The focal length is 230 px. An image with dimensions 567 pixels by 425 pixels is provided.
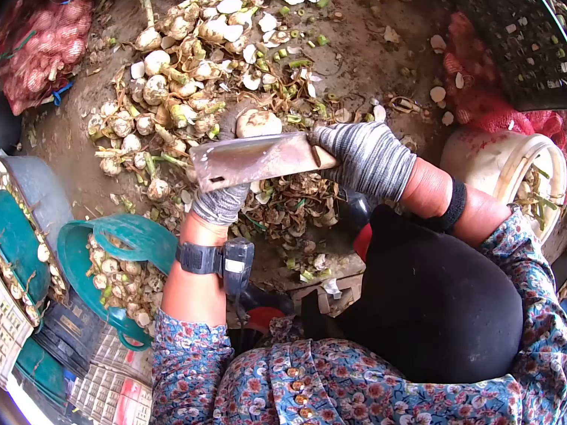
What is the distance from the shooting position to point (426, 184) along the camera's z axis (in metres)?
0.23

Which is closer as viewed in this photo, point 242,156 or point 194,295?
point 242,156

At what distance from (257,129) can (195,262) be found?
0.555 ft

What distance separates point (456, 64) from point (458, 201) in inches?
12.30

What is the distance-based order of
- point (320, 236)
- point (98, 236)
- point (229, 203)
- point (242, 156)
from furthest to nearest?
1. point (320, 236)
2. point (98, 236)
3. point (229, 203)
4. point (242, 156)

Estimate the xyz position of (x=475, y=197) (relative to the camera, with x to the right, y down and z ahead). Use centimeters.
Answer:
(23.5, -1.8, 20.9)

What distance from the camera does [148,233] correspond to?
1.529ft

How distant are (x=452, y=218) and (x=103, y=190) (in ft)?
2.57

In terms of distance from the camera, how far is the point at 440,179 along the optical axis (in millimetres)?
226

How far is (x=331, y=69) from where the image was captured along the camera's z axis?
37.5cm

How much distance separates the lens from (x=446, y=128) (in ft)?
1.34

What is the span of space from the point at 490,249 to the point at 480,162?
0.21 meters

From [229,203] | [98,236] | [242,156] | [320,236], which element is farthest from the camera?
[320,236]

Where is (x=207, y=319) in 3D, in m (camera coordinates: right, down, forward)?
(-0.098, 0.136, 0.261)

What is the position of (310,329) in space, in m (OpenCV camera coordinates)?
(0.036, 0.162, 0.287)

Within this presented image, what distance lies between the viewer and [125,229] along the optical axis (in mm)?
409

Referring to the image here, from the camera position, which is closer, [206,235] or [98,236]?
[206,235]

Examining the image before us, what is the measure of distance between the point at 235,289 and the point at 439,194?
0.882ft

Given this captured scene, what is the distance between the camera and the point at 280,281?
2.135ft

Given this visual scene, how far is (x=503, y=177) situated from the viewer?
0.761ft

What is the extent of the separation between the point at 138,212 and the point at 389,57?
711 millimetres

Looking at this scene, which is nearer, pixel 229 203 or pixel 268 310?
pixel 229 203

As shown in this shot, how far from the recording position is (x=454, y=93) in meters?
0.34
